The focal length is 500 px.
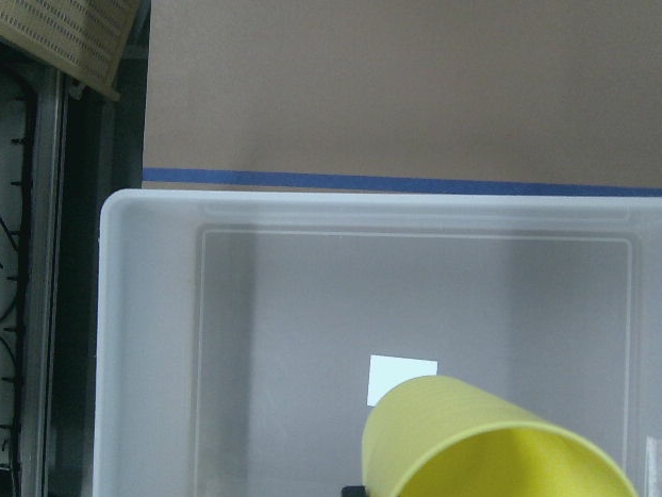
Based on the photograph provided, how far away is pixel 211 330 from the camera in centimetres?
35.2

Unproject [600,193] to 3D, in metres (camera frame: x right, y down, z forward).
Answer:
(0.178, -0.036, 0.325)

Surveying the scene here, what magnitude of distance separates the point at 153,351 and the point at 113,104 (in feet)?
3.661

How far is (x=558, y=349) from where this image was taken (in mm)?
325

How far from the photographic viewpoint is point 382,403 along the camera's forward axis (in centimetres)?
20.9

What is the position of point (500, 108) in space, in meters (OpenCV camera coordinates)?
(0.114, -0.094, 0.332)

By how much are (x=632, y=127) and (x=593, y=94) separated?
0.109ft

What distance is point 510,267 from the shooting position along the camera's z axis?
0.329 m

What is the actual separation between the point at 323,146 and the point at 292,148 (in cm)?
2.2

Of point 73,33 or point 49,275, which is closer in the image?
point 73,33

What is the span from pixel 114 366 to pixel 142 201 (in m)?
0.087

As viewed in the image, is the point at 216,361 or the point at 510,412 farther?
the point at 216,361

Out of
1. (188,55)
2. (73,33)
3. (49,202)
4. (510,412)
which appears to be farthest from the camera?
(49,202)

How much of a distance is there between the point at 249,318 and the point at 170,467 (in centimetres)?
12.0

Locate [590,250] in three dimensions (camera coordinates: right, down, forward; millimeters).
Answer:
(170, 1, 324)

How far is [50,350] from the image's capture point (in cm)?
113.6

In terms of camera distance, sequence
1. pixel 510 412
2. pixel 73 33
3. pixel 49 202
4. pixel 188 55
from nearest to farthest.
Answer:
pixel 510 412 → pixel 188 55 → pixel 73 33 → pixel 49 202

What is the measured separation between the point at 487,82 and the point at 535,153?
2.28 inches

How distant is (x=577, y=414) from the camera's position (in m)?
0.323

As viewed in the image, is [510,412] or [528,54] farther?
[528,54]

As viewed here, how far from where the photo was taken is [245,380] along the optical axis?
348 mm

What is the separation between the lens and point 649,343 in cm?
31.8

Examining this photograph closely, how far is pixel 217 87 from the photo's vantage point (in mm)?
354
